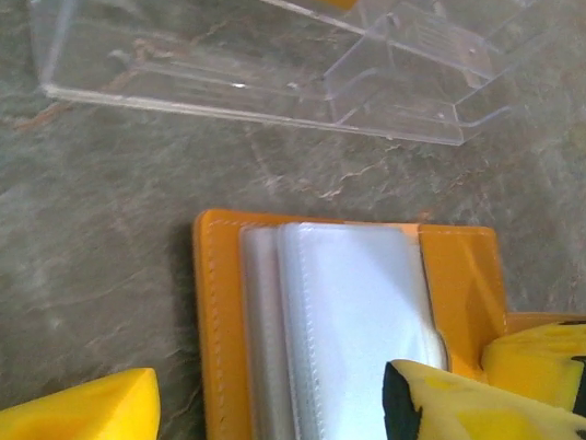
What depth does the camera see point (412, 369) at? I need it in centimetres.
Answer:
8.5 cm
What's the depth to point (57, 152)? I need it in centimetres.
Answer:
9.7 cm
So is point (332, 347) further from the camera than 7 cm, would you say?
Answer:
Yep
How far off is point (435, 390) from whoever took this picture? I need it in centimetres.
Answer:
7.6 cm
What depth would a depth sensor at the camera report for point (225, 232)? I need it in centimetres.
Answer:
11.4 cm
